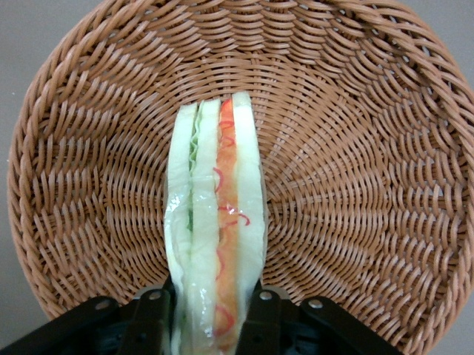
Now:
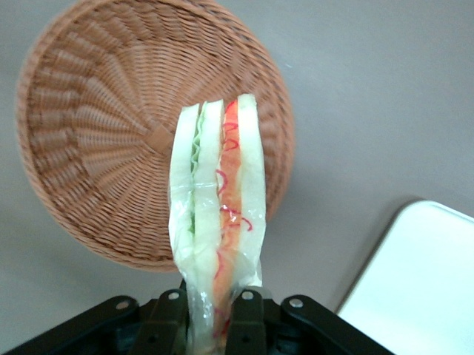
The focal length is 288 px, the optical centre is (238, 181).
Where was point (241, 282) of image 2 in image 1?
moved
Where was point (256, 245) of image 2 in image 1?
moved
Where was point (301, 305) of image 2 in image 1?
on the gripper
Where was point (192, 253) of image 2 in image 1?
moved
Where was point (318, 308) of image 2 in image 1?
on the gripper
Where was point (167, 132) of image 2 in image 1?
hidden
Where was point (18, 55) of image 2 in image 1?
[29, 37]
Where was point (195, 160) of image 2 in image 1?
moved
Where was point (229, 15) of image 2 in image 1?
[432, 42]
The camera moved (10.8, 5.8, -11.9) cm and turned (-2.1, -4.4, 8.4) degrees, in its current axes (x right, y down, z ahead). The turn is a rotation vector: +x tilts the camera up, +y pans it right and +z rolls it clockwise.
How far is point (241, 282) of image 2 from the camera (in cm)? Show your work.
Match in image 1: it moved, so can't triangulate
Estimated depth: about 12.8 cm
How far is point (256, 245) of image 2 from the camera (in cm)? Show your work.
Match in image 1: it moved, so can't triangulate
Estimated depth: about 13.3 cm
